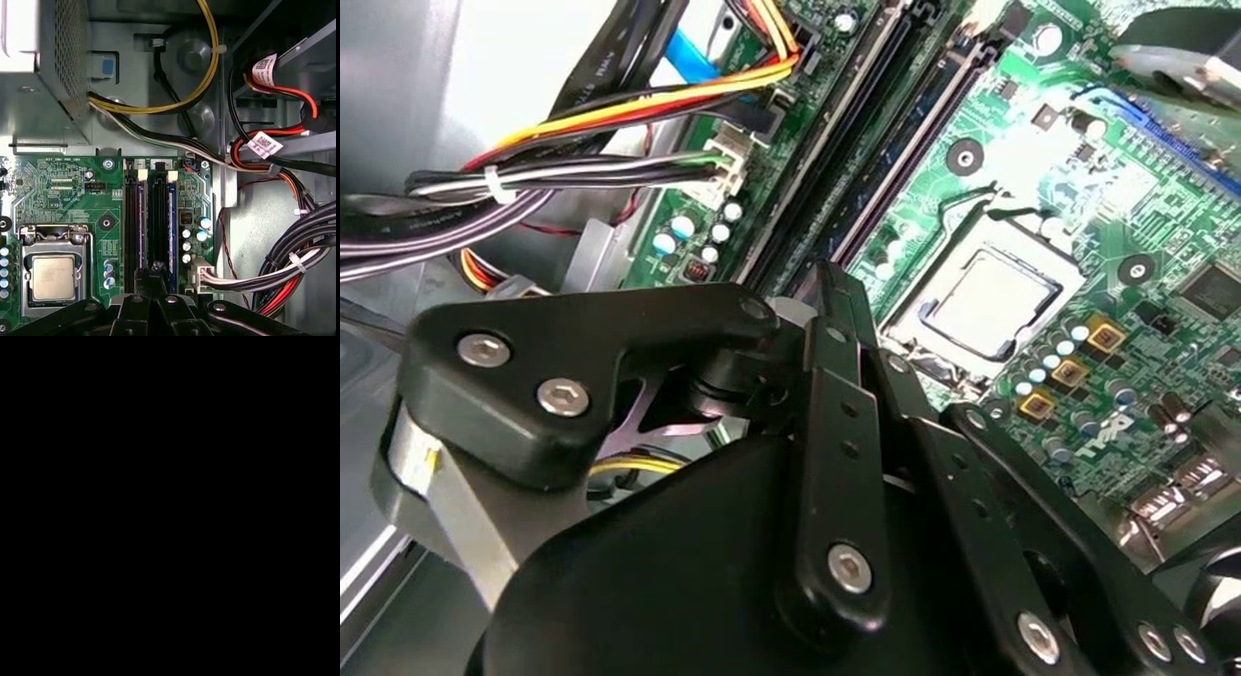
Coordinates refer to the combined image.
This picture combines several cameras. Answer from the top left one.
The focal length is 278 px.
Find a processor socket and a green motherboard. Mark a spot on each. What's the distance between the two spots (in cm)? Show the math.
Processor socket: at (52, 276), depth ≈ 19.8 cm
Green motherboard: at (63, 190), depth ≈ 20.6 cm
Offset in the image plane ≈ 6.2 cm
Depth offset = 20.6 − 19.8 = 0.8 cm
Total distance = √(offset in the image plane² + depth offset²) = √(6.2² + 0.8²) = 6.3 cm
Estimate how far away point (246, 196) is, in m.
0.231
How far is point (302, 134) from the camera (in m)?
0.148
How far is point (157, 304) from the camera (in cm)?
11.1
